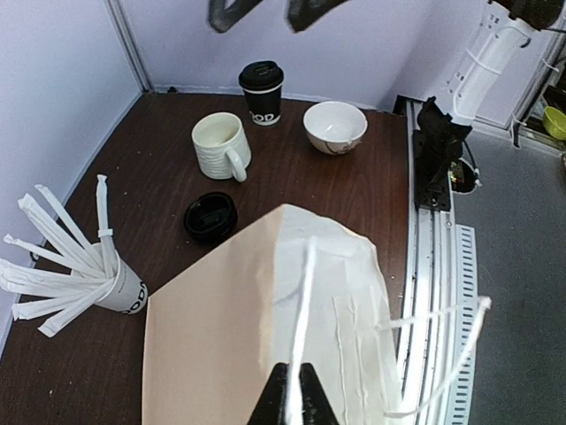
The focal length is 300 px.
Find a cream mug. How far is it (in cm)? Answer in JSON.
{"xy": [231, 154], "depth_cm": 47.5}
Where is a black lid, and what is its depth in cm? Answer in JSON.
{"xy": [260, 75], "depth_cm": 51.5}
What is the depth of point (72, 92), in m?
0.512
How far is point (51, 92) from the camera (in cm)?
45.8
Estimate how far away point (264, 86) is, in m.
0.516
